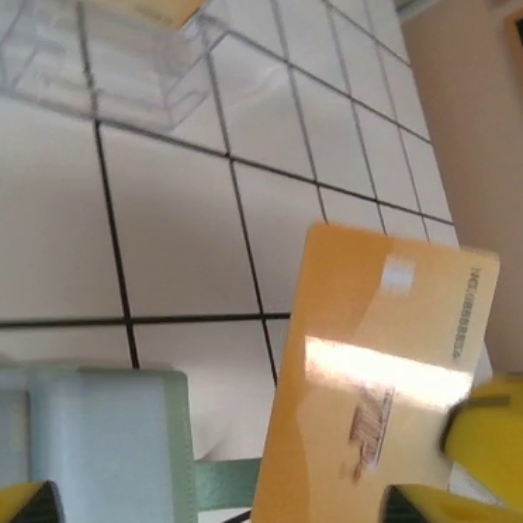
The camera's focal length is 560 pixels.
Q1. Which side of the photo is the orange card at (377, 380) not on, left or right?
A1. left

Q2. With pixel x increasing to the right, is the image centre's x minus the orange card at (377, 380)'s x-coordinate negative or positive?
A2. negative

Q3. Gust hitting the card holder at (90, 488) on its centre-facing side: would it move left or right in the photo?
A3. left

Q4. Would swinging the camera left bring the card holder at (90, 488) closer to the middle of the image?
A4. yes

